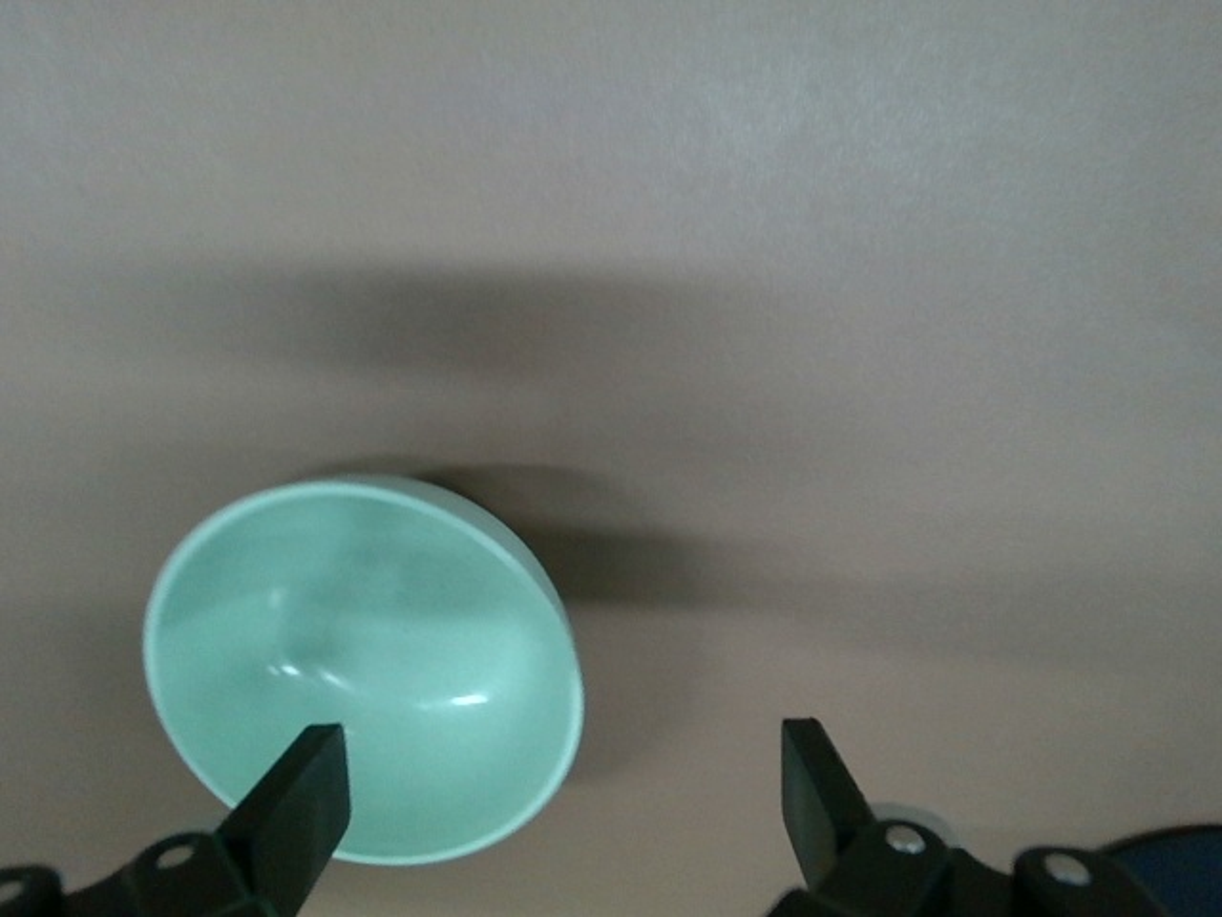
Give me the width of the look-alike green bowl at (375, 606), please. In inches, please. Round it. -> 5 inches.
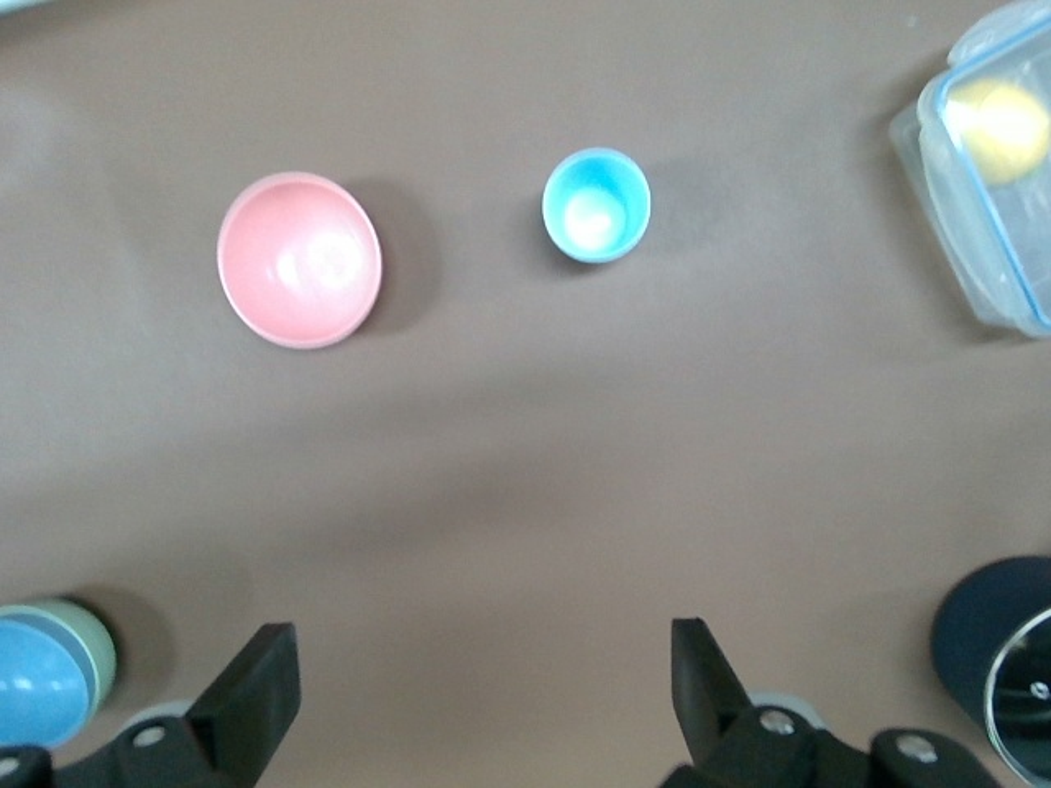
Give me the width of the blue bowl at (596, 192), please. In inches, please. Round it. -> 3 inches.
